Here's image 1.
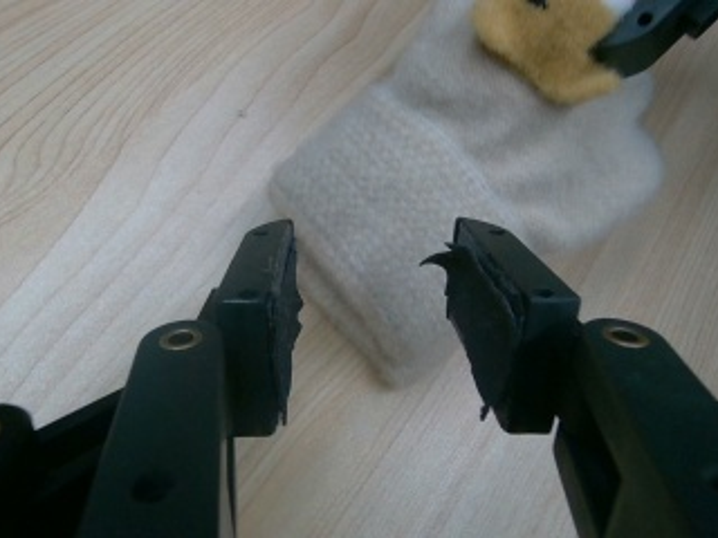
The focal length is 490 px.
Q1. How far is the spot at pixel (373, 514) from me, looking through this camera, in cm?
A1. About 15.1 cm.

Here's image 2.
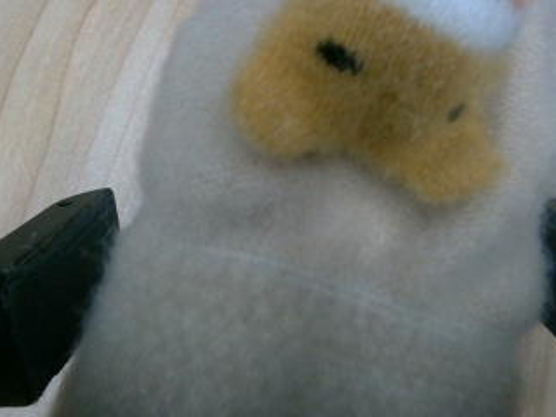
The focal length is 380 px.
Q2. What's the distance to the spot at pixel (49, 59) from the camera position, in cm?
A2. About 10.7 cm.

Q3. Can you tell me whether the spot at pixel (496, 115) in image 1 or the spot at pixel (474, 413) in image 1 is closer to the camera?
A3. The spot at pixel (496, 115) in image 1.

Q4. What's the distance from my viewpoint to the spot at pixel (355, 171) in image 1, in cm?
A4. About 15.0 cm.

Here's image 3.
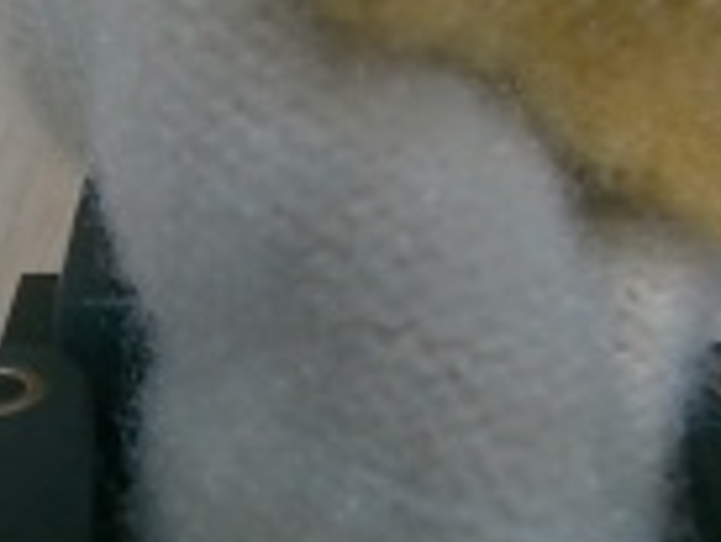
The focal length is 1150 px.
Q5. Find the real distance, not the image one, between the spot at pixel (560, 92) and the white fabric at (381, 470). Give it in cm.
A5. About 2.4 cm.

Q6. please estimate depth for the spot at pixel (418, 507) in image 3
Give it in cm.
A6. About 6.7 cm.

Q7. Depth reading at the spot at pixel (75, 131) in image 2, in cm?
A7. About 10.3 cm.

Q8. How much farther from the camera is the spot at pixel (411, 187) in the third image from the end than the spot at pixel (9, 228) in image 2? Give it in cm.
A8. 5.0 cm.

